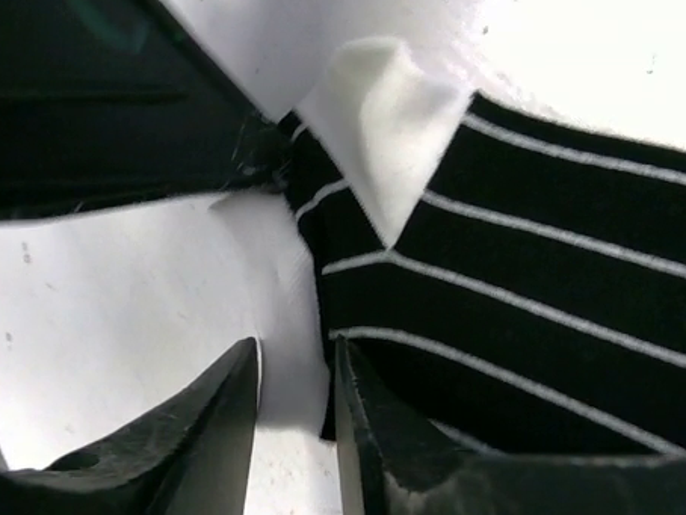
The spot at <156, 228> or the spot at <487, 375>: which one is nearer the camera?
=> The spot at <487, 375>.
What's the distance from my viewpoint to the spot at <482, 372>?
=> 13.3 cm.
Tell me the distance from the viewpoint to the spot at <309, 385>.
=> 16.4 cm.
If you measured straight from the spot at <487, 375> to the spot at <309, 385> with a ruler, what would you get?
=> 5.3 cm.
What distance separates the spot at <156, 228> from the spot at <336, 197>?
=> 7.7 cm.
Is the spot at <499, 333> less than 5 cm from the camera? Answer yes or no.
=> No.
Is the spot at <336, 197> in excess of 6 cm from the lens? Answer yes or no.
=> Yes.
